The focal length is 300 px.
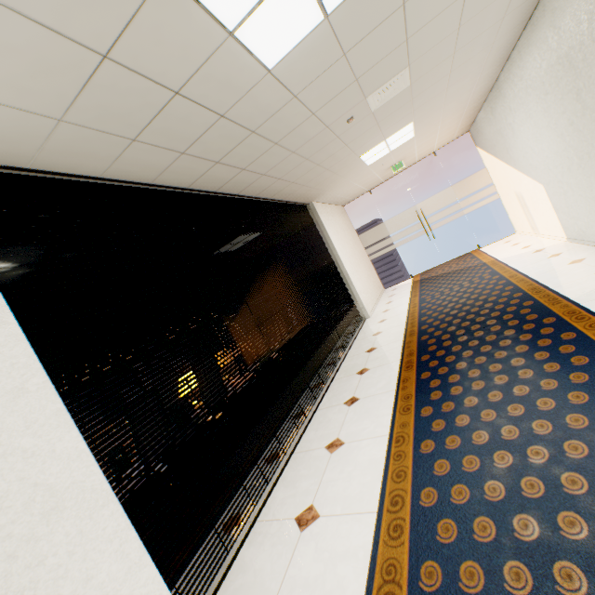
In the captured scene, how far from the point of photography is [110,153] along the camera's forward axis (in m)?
2.21

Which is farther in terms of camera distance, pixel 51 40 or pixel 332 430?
pixel 332 430

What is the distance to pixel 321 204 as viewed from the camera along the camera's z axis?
7.43 metres

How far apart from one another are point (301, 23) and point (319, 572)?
3.35 metres

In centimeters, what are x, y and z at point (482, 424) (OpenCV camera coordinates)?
(133, 91, 213)

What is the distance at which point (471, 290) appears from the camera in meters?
5.16

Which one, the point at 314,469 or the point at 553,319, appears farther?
the point at 553,319

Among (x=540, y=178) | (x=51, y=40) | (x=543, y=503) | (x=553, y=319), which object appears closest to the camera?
(x=51, y=40)

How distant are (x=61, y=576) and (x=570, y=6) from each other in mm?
5576

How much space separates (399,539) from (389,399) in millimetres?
1541

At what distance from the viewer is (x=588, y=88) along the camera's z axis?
307 cm

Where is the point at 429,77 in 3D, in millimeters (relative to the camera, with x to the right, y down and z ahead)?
(1601, -2676, 3621)

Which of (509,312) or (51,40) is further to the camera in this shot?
(509,312)

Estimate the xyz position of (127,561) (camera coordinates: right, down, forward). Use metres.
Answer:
(-0.86, 1.34, 1.52)

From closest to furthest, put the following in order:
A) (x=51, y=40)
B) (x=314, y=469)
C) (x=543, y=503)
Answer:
1. (x=51, y=40)
2. (x=543, y=503)
3. (x=314, y=469)

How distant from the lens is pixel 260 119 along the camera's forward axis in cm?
273

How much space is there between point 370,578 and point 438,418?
127cm

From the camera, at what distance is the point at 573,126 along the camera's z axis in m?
3.60

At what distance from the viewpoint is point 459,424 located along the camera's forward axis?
2248mm

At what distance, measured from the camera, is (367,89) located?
317 centimetres

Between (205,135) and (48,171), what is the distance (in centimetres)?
118

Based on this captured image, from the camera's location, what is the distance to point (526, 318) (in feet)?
10.8

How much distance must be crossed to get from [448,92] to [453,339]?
367 centimetres
